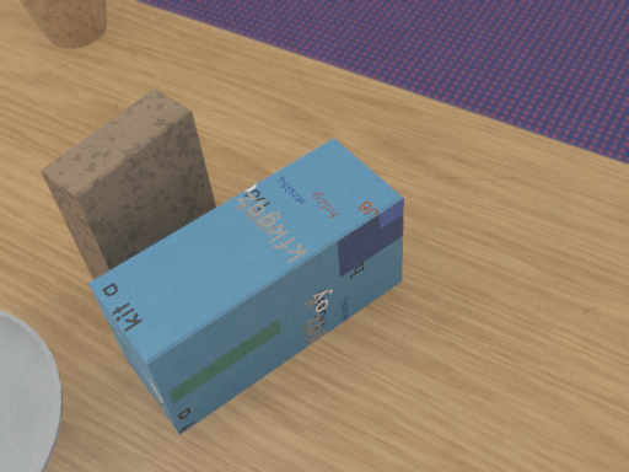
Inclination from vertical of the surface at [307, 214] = 90 degrees
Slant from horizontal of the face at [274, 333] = 90 degrees
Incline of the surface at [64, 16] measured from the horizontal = 78 degrees
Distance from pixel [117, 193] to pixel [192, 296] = 4.5 centimeters
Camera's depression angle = 51 degrees
